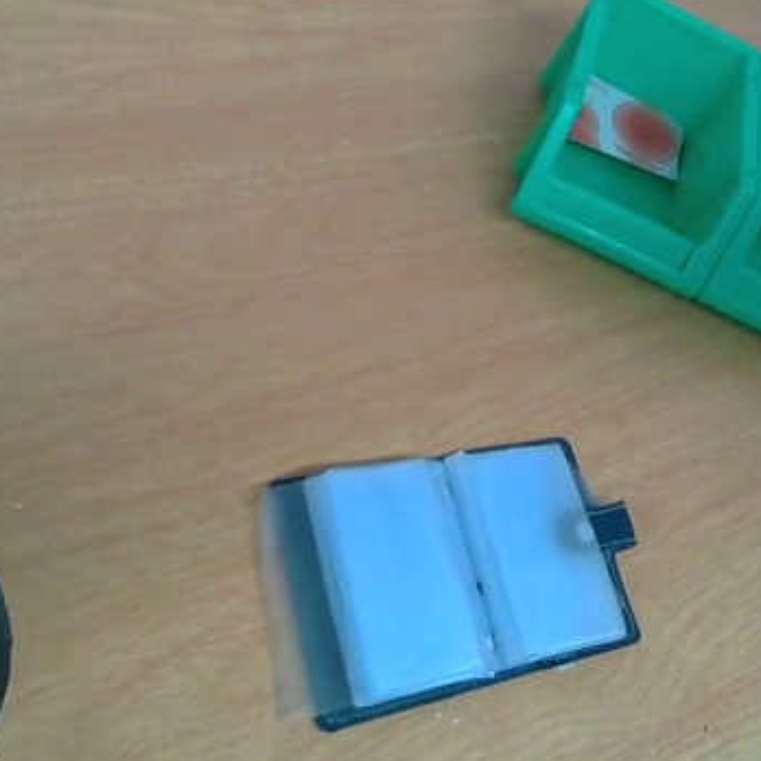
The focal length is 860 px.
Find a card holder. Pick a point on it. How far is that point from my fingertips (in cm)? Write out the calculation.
Where the fingertips would meet: pixel (405, 616), depth: about 9.5 cm
Card holder: pixel (429, 580), depth: about 36.5 cm
Ahead = object depth - fingertip depth = 36.5 - 9.5 = 27.0 cm
Right of the fingertips: about 1.2 cm
Down from the fingertips: about 8.0 cm
Distance = sqrt(ahead^2 + right^2 + down^2) = sqrt(27.0^2 + 1.2^2 + 8.0^2) = 28.2 cm
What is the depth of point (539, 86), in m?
0.585
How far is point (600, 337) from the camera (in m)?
0.487
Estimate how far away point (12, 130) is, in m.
0.424
